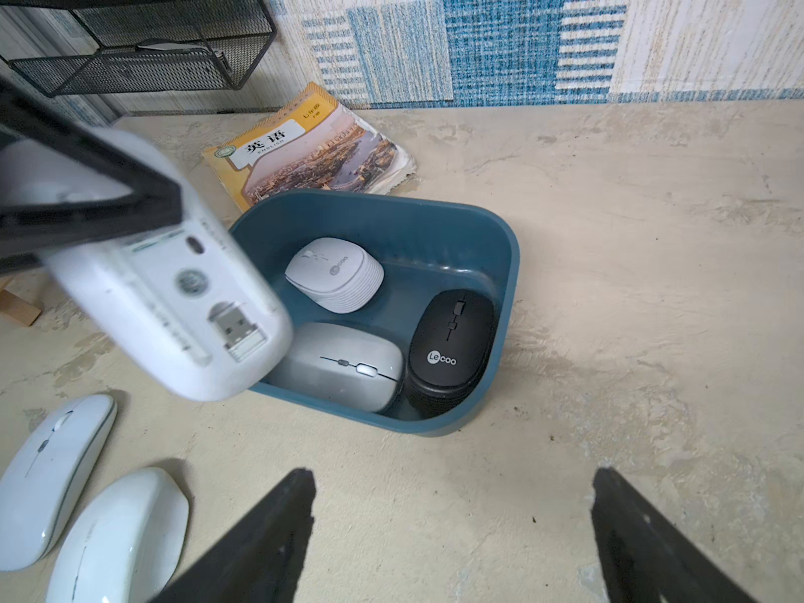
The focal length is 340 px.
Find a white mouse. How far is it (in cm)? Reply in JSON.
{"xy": [118, 558], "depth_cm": 20.3}
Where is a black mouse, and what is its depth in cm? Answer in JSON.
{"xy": [449, 350], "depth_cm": 24.0}
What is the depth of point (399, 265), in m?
0.33
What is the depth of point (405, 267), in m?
0.33
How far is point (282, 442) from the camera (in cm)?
25.6
